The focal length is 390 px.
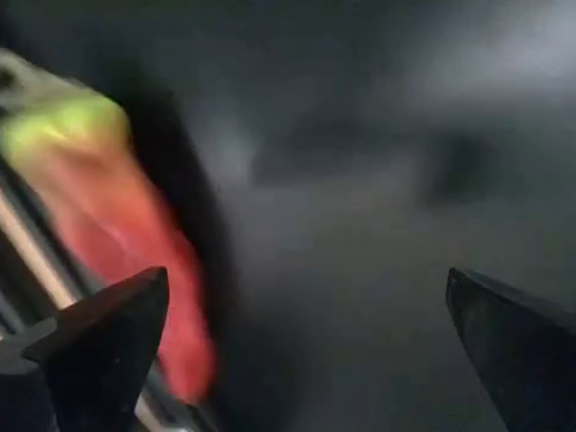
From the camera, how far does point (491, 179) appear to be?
125mm

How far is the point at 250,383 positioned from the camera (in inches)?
7.21

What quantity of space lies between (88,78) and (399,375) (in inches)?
6.61

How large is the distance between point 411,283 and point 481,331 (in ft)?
0.178

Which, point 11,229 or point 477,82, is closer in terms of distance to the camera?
point 477,82

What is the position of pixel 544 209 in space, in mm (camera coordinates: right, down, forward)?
(82, -2, 126)

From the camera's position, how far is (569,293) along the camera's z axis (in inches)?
5.37

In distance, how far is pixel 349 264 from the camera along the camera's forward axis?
0.483ft

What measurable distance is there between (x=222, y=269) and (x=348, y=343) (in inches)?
2.41

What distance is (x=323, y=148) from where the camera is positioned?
0.427ft

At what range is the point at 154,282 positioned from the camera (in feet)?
0.304

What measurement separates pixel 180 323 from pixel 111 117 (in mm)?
75

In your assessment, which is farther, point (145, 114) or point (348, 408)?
point (348, 408)

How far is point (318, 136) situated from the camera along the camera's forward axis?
129 mm

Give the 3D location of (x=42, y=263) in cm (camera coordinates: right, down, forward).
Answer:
(-10.4, 2.0, 16.1)

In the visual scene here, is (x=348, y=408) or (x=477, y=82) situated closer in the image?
(x=477, y=82)

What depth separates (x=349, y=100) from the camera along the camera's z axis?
12.3 cm
